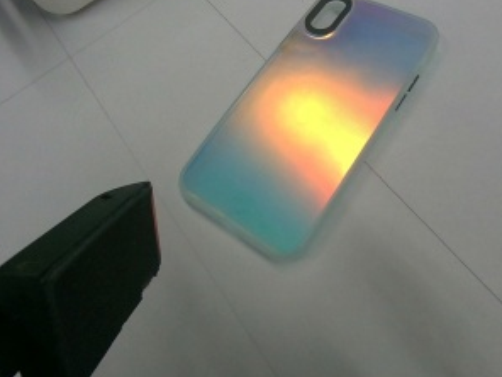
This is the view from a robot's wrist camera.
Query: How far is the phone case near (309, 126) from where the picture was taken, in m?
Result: 0.183 metres
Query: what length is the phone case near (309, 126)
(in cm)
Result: 14.6 centimetres
